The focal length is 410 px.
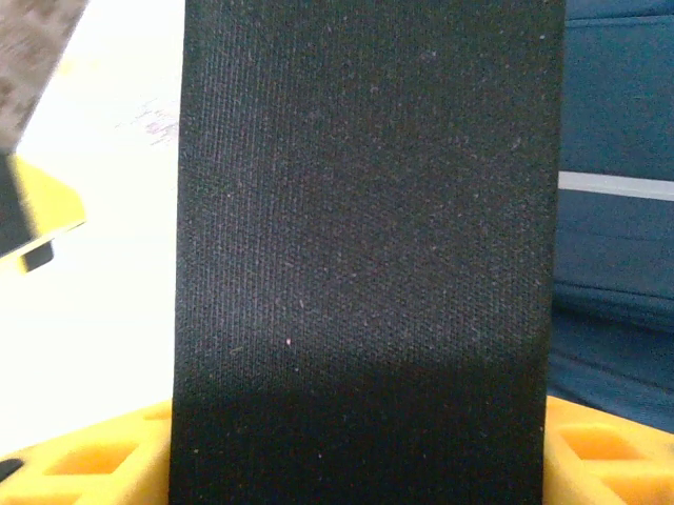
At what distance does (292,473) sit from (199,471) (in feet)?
0.047

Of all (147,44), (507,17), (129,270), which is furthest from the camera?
(147,44)

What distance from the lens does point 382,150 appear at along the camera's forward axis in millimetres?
61

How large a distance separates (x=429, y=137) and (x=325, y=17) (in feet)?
0.077

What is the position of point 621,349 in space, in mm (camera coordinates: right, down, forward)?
(131, 46, 190)

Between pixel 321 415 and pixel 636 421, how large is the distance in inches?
7.37

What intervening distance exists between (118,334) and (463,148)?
1.253 ft

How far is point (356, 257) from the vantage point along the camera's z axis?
6.1 centimetres

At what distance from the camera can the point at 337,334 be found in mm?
61

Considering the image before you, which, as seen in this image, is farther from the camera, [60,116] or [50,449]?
[60,116]

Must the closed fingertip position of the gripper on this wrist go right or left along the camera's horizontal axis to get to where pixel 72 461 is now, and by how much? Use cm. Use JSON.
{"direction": "left", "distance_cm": 4.5}

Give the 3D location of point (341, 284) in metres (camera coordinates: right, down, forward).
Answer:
(0.000, 0.005, 0.061)

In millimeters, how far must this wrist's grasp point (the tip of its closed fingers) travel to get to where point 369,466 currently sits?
32

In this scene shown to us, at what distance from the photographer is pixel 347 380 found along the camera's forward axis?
2.42 inches

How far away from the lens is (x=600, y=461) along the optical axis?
0.061 metres

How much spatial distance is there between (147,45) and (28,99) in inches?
8.23

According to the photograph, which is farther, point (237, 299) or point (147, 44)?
point (147, 44)

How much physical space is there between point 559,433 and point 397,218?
0.153 ft

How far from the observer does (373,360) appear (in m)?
0.061

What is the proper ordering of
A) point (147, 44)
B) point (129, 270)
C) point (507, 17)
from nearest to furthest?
point (507, 17) < point (129, 270) < point (147, 44)

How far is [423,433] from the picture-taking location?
0.061m

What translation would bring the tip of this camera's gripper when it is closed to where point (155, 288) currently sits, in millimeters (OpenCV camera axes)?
(-166, -3, 272)

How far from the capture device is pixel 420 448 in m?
0.061

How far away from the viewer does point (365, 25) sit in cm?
6.0

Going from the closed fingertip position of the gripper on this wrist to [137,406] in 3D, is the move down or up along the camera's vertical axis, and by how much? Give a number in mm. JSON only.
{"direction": "down", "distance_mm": 93}

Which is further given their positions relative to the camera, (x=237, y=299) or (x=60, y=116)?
(x=60, y=116)

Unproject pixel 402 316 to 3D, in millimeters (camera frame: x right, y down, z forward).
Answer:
(9, 9, 61)
